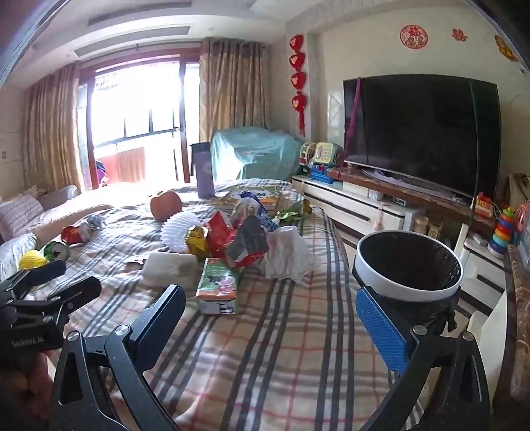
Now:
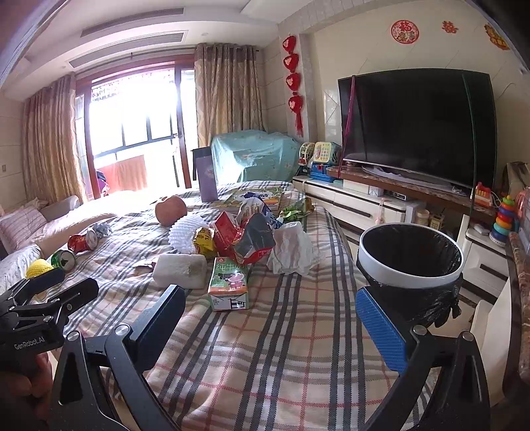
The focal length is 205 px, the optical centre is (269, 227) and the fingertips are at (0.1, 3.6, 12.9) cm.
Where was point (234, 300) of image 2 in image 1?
[223, 305]
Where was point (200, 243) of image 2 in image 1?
[192, 243]
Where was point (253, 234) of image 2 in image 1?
[246, 236]
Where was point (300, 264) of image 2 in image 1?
[294, 270]
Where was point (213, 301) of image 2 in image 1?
[201, 305]
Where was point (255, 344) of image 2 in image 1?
[242, 352]
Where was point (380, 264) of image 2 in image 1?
[377, 273]
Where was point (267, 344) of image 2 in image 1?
[255, 353]
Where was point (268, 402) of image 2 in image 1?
[252, 413]
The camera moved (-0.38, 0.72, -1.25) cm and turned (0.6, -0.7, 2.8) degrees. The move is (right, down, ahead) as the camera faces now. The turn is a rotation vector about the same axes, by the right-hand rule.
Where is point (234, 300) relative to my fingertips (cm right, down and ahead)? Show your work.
Match in image 1: (223, 305)
Lens distortion: small
Corrected for the turn = (223, 305) rotated by (-0.6, 0.7, -2.8) degrees = (229, 309)
Shift in y = 309 - 300 = 9 px, too small to triangulate
Depth by eye: about 23.3 cm
Right of the camera: about -4.2 cm
Down from the camera: about 8.8 cm
From the fingertips = (right, down, depth) - fingertips = (-4.2, 8.8, 23.3) - (0.1, 3.6, 12.9) = (-4.3, 5.2, 10.4) cm
Would closing now pinch that exact spot? no
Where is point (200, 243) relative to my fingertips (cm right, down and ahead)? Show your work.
Match in image 1: (192, 243)
Lens distortion: small
Corrected for the turn = (192, 243) rotated by (-0.6, 0.7, -2.8) degrees = (196, 249)
Shift in y = 249 - 243 = 6 px, too small to triangulate
Depth by eye: about 31.8 cm
Right of the camera: about -11.0 cm
Down from the camera: about 2.6 cm
From the fingertips = (right, down, depth) - fingertips = (-11.0, 2.6, 31.8) - (0.1, 3.6, 12.9) = (-11.1, -1.0, 18.9) cm
Would closing now pinch that exact spot? no
